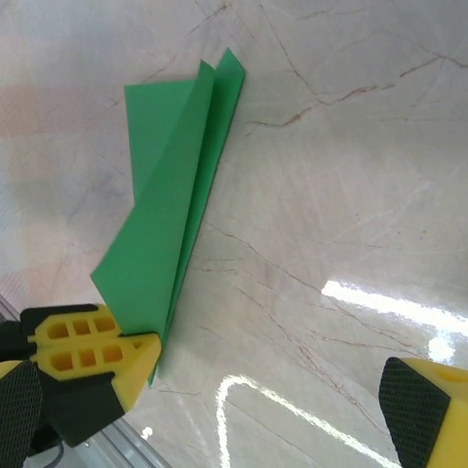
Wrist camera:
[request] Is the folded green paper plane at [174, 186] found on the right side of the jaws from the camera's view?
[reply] no
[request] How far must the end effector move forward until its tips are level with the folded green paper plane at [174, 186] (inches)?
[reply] Roughly 3.6 in ahead of the tips.
